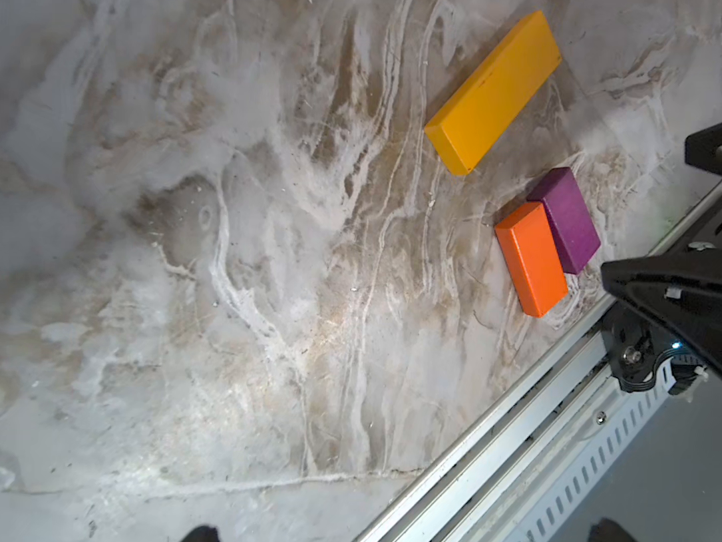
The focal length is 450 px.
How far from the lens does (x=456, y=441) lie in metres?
0.27

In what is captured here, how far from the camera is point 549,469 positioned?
308 mm

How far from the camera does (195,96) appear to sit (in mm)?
186

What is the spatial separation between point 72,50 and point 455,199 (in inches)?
6.83

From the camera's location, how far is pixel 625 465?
353 mm

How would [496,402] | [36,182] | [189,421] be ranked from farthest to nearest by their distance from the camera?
[496,402]
[189,421]
[36,182]

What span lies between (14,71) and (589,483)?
1.330ft

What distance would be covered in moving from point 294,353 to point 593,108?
24.1 centimetres

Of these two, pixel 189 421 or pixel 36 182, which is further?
pixel 189 421

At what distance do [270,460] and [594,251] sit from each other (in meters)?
0.23

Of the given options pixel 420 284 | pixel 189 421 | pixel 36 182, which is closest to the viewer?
pixel 36 182

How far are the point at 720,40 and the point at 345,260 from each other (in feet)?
1.20

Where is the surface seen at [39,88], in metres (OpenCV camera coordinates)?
(-0.107, -0.057, 0.166)

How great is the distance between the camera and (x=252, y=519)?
0.709ft

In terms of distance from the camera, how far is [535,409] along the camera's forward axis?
297 millimetres

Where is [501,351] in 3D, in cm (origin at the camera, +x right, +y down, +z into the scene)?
(9.0, 4.9, 27.6)

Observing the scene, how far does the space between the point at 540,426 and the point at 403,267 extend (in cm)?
16.2

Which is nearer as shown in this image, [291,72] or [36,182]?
[36,182]

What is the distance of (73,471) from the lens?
18.2 centimetres

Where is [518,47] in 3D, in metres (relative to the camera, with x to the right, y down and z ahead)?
(0.084, -0.110, 0.234)

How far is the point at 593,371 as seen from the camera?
0.33m

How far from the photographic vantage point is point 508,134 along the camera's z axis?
0.843ft

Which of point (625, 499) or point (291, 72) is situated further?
point (625, 499)
